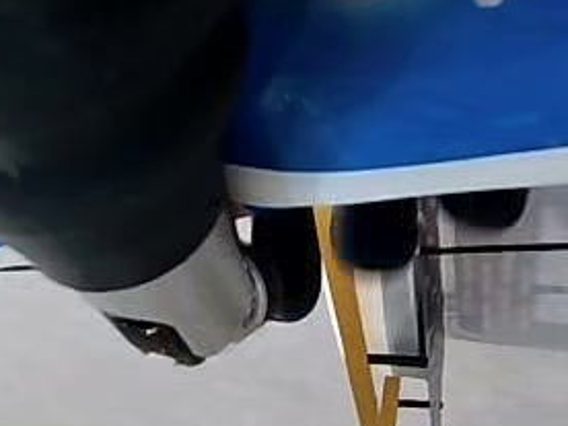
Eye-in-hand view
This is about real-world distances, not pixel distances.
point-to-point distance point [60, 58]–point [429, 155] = 0.05 m
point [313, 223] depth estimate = 0.15 m
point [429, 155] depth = 0.09 m
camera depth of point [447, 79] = 0.09 m
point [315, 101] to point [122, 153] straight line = 0.03 m
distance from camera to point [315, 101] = 0.09 m
